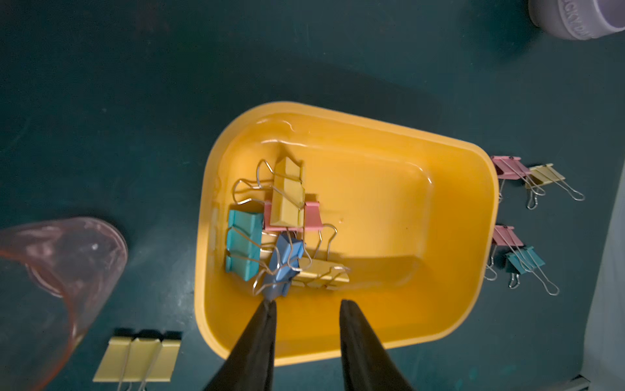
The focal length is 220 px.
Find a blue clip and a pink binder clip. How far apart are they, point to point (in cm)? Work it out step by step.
Blue clip: pixel (246, 222), depth ~ 17.8 cm
Pink binder clip: pixel (511, 168), depth ~ 27.2 cm
Difference in the image plane ~ 30.7 cm
Depth difference = 27.2 - 17.8 = 9.4 cm
Straight-line distance = sqrt(difference in the image plane**2 + depth difference**2) = sqrt(30.7**2 + 9.4**2) = 32.1 cm
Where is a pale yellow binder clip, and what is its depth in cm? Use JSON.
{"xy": [140, 359], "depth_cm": 17.4}
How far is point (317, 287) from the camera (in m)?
0.216
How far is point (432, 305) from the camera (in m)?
0.217
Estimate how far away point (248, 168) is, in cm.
18.8
